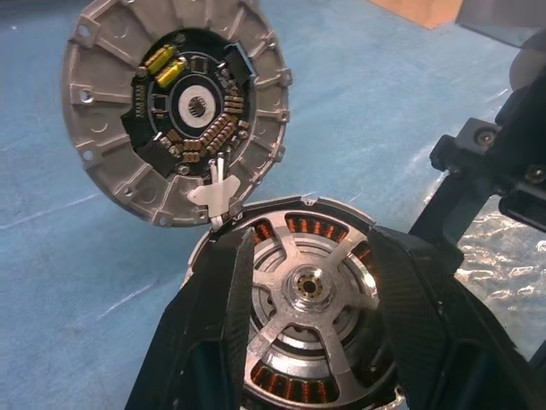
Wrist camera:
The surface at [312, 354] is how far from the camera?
118mm
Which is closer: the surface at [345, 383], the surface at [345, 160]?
the surface at [345, 383]
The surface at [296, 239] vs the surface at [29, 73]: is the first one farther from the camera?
no
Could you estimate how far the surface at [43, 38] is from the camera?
295mm
